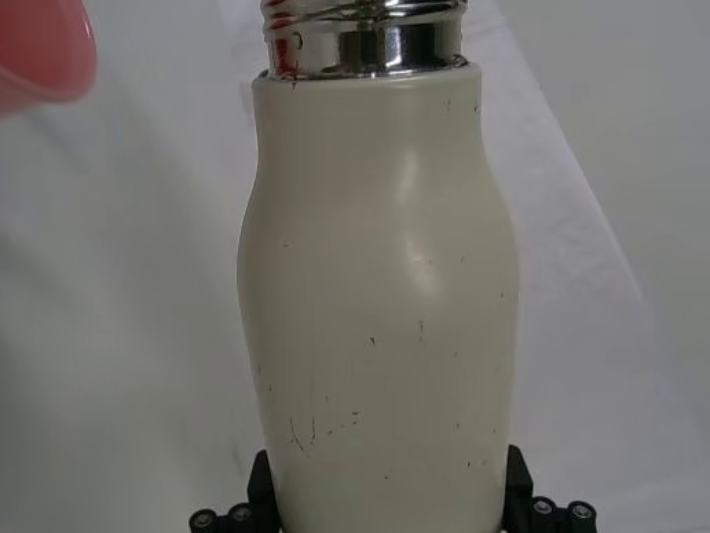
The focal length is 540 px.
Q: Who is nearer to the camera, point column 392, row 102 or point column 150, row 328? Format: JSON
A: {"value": "point column 392, row 102"}
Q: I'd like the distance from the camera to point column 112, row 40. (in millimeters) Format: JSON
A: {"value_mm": 356}
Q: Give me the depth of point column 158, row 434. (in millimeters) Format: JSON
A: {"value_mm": 248}
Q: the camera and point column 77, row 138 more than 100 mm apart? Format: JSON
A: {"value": true}
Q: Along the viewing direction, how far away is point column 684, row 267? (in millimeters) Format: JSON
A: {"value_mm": 523}
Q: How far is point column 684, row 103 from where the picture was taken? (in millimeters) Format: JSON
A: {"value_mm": 543}
